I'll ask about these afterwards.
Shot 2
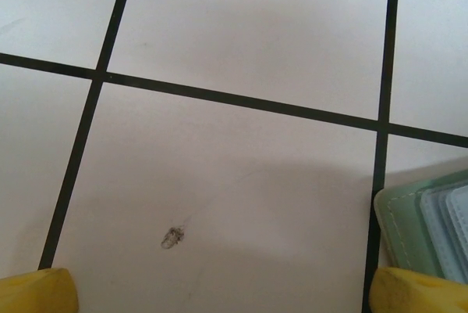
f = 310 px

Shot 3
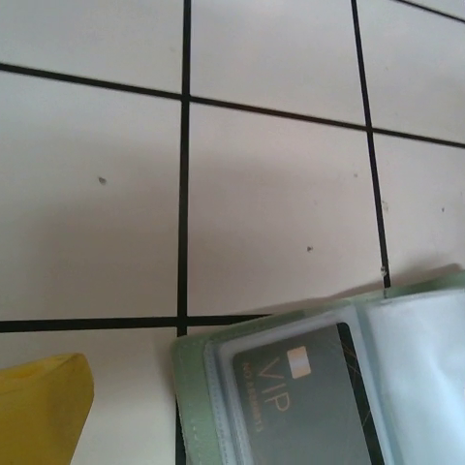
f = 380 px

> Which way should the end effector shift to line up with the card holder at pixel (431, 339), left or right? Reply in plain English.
It's right for the card holder at pixel (431, 339).
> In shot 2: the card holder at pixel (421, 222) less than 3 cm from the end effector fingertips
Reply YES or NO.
NO
